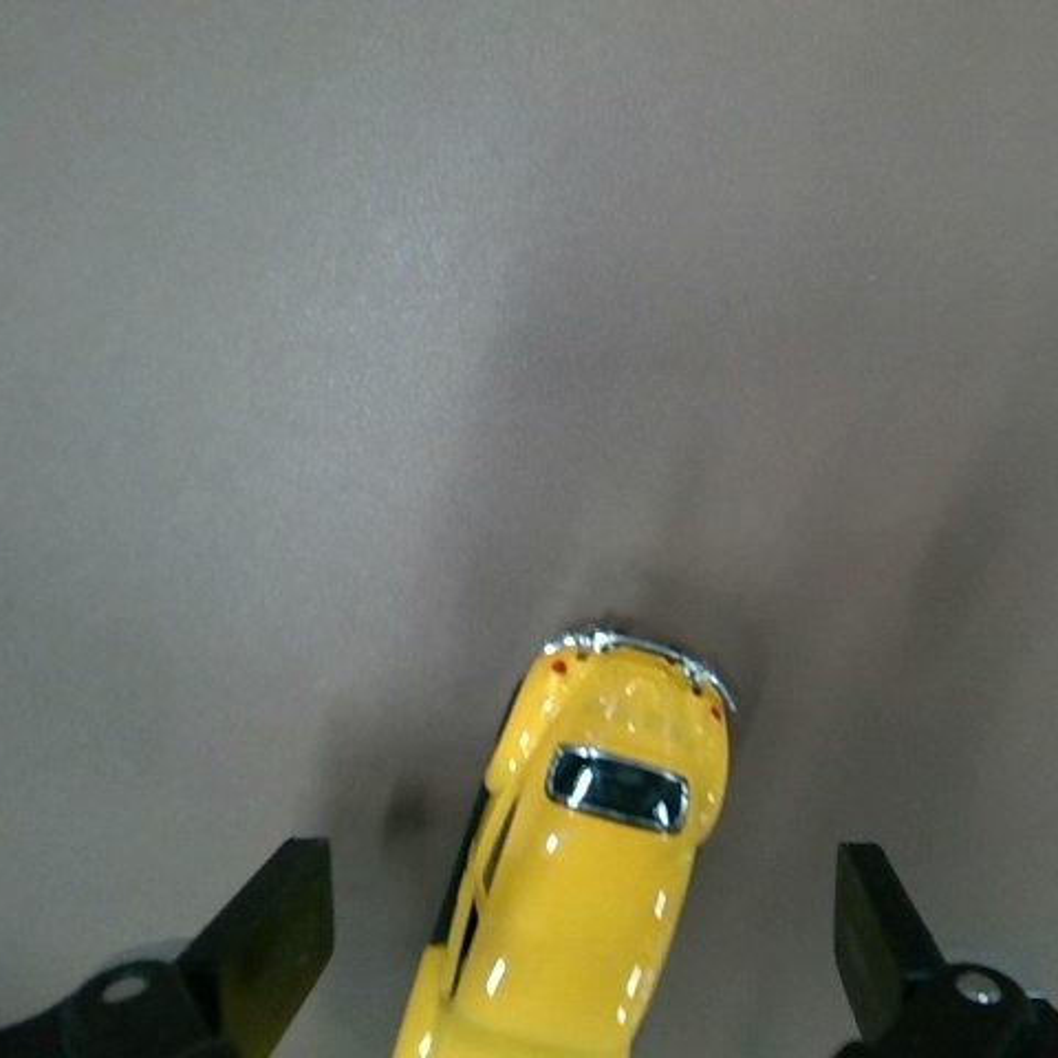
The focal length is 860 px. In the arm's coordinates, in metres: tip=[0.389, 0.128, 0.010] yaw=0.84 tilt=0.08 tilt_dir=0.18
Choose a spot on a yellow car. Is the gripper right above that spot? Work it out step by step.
Yellow car: at (583, 884)
Where the gripper would land: (588, 861)
Gap right in the picture ≈ -0.001 m
Gap up in the picture ≈ 0.011 m (as if seen from straight overhead; perspective puts the point's pixel below the landing spot)
Picture right, in the arm's axes = (cos(yaw), sin(yaw)) = (cos(0.84), sin(0.84)) = (0.667, 0.745)
Picture up, in the arm's axes = (-sin(yaw), cos(yaw)) = (-0.745, 0.667)
Move = gap right · picture right + gap up · picture up = -0.001 · (0.667, 0.745) + 0.011 · (-0.745, 0.667) = (-0.009, 0.007) m
Goal = tip + move = (0.389, 0.128) + (-0.009, 0.007) = (0.380, 0.135) m
Length of the move = √((-0.009)² + 0.007²) = 0.011 m
Lined up (within 0.02 m)? 0.011 < 0.02, so yes
